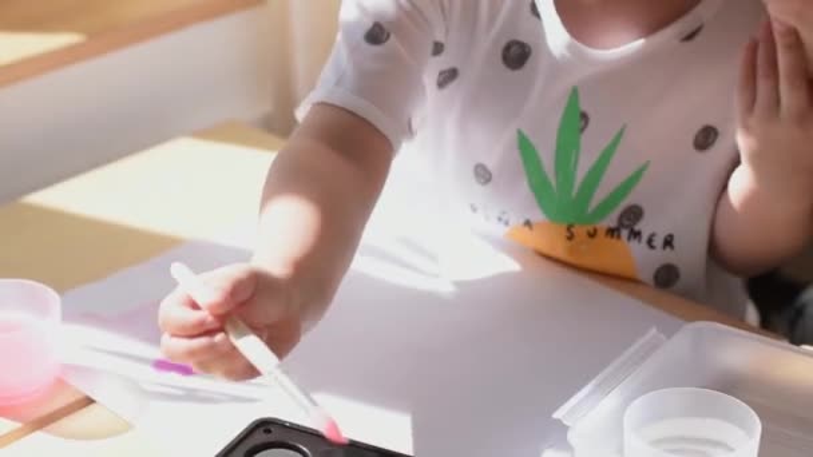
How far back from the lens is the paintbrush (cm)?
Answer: 100.8 centimeters or so.
